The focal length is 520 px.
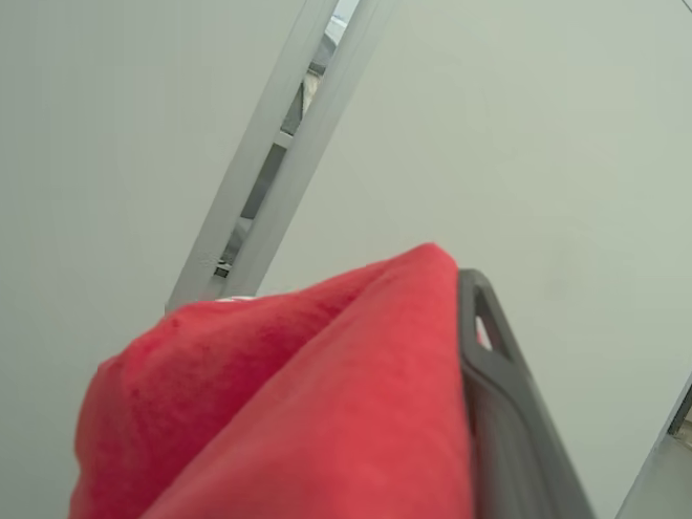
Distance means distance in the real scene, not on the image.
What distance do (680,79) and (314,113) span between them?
0.642m

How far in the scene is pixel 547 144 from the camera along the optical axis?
0.724 metres

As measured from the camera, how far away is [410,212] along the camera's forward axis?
2.240 ft

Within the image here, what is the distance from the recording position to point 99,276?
0.586m

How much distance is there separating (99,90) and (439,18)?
1.262ft

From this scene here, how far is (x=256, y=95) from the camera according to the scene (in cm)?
57.9

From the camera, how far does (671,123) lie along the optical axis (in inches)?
31.45

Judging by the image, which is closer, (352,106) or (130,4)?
(130,4)

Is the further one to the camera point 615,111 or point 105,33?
point 615,111

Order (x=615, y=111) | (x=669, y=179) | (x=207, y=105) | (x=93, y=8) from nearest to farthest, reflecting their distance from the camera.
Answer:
(x=93, y=8) → (x=207, y=105) → (x=615, y=111) → (x=669, y=179)

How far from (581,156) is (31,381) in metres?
0.766

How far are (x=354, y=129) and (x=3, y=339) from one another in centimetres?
42.9

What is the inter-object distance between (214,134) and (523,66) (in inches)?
16.37

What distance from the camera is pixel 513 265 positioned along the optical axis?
30.29 inches

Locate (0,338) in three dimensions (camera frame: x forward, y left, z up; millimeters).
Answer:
(571, 344, -78)

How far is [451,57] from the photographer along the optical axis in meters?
0.633

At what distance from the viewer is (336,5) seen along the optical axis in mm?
568

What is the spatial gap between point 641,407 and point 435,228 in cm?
67.1

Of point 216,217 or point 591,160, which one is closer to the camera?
point 216,217

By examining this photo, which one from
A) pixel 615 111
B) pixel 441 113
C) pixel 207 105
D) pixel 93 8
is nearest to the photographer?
pixel 93 8

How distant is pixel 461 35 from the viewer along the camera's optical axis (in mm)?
628

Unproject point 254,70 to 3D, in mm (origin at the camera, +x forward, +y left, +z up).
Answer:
(569, 98, 204)

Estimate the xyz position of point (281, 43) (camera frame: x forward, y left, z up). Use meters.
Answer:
(0.569, 0.069, 0.236)
